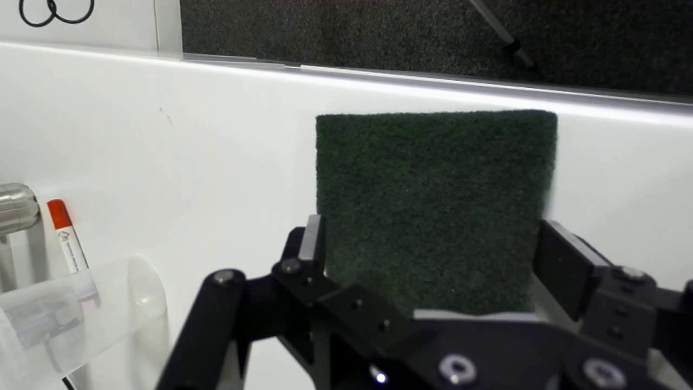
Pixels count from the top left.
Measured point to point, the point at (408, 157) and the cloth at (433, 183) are 0.019 m apart.
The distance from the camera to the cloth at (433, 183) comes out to 0.189 m.
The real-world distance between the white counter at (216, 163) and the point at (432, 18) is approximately 0.944 m.
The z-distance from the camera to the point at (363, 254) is 0.214 m.
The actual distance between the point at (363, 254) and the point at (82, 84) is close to 0.360 m.
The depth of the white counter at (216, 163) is 0.291 m.
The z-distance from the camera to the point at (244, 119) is 0.262 m.
